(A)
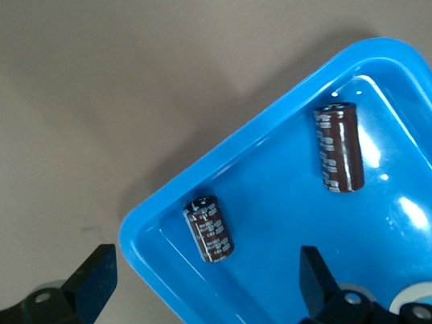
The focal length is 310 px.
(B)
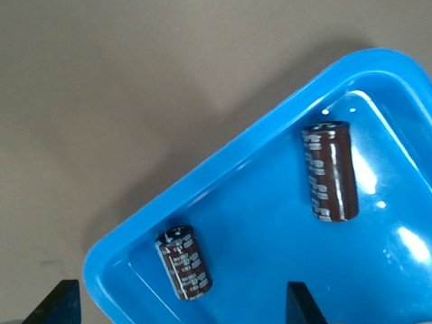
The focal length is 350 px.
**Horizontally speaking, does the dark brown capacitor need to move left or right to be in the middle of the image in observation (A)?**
left

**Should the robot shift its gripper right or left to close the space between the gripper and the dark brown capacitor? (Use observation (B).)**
right

